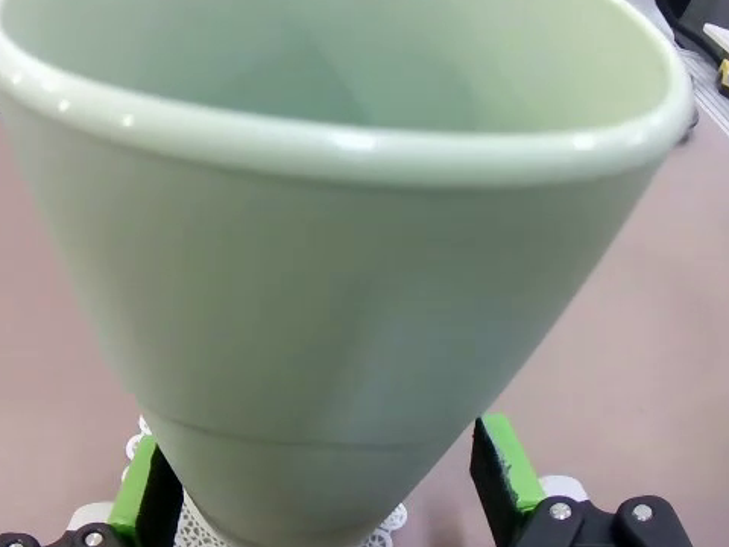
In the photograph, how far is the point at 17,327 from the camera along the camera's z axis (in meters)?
0.199

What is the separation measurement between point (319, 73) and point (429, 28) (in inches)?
0.90

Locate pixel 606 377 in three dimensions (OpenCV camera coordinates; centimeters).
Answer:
(10.7, 4.6, 22.5)

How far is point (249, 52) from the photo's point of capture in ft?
0.309

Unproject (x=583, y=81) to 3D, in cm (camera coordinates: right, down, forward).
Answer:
(3.3, -2.8, 7.4)

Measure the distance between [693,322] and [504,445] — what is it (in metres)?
0.193

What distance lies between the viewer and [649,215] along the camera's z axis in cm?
31.1

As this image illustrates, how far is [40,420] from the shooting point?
175mm

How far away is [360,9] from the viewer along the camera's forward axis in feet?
0.300

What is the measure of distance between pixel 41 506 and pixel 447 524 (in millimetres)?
139

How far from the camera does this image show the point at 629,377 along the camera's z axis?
226 mm

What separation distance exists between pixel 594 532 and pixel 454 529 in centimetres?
9.1

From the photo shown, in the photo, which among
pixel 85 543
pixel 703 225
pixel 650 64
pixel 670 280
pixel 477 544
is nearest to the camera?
pixel 650 64

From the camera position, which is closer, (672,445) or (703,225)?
(672,445)

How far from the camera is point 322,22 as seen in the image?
0.093m

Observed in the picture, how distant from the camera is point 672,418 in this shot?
0.698 ft

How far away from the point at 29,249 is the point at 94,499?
0.130m

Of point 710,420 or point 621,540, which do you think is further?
point 710,420

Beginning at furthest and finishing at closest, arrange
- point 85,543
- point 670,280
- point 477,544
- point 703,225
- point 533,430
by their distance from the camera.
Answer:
point 703,225
point 670,280
point 533,430
point 477,544
point 85,543

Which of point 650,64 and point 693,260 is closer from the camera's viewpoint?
point 650,64

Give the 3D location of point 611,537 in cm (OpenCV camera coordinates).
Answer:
(4.7, 5.0, 8.9)

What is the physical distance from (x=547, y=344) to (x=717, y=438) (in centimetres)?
9.5

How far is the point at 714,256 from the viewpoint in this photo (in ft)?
0.966
